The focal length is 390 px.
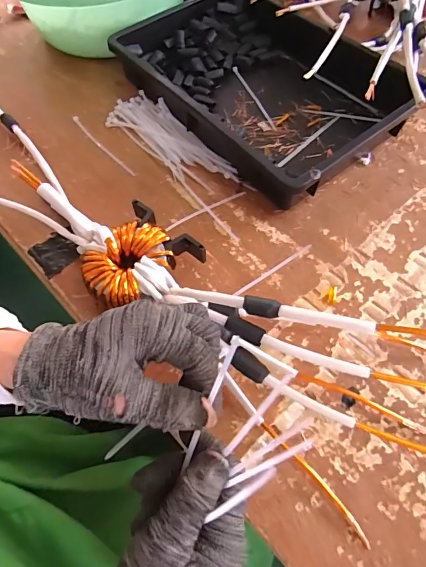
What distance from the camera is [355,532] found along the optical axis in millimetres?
316

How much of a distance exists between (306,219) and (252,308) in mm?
183

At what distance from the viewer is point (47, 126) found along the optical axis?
52.5 cm

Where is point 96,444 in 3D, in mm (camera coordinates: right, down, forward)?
(-129, 172, 436)

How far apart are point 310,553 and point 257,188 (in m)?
0.352

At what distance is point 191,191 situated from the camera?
471 millimetres

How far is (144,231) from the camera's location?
0.389 m

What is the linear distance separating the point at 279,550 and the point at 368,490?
0.270ft

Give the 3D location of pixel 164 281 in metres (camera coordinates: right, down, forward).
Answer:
(-0.047, -0.003, 0.361)

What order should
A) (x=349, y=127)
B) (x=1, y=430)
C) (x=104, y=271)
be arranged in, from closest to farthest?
1. (x=104, y=271)
2. (x=1, y=430)
3. (x=349, y=127)

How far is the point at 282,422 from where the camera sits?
352mm

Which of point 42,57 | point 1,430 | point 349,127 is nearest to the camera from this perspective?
point 1,430

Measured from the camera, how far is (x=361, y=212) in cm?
45.8

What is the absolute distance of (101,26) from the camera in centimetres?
52.0

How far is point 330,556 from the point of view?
0.310 meters

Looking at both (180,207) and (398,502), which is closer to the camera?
(398,502)

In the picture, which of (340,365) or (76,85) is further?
(76,85)

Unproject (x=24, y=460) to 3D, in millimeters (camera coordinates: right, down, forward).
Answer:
(-201, 186, 421)

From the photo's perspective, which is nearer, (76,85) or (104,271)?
(104,271)

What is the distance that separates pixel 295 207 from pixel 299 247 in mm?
54

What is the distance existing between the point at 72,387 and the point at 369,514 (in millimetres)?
248

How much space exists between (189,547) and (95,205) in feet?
1.189

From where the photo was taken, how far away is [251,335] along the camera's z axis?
0.313m
